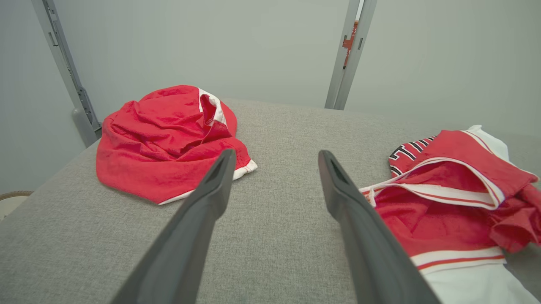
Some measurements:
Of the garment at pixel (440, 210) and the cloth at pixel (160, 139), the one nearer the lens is the garment.
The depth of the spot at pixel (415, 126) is 0.419 meters.
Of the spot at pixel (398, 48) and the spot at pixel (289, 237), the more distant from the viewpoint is the spot at pixel (398, 48).
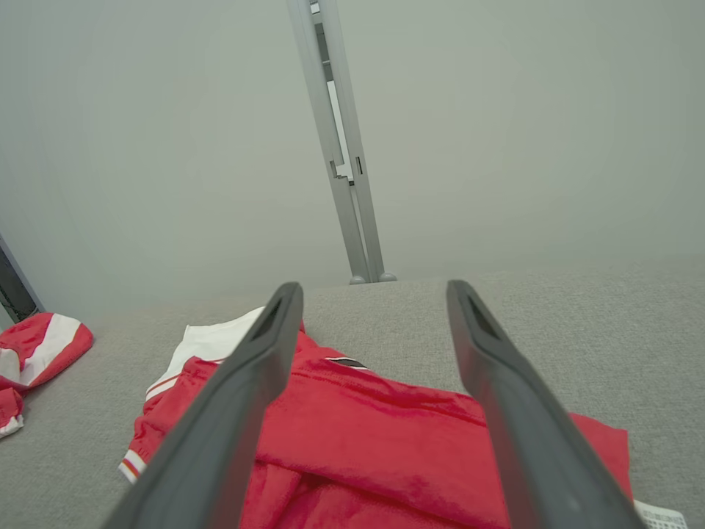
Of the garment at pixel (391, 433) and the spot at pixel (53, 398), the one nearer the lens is the garment at pixel (391, 433).
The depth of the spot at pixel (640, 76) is 0.568 meters.
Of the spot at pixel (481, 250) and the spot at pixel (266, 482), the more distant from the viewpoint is the spot at pixel (481, 250).
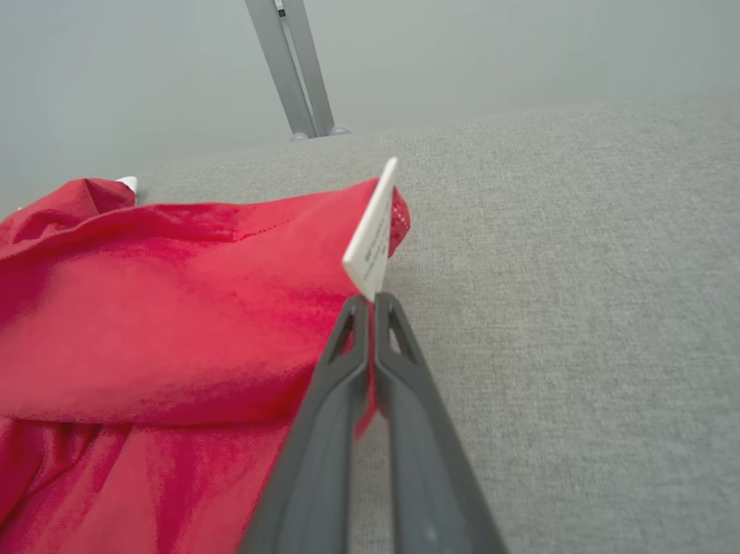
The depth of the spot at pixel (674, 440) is 0.132 meters.
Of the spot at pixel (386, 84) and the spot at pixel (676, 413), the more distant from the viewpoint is the spot at pixel (386, 84).
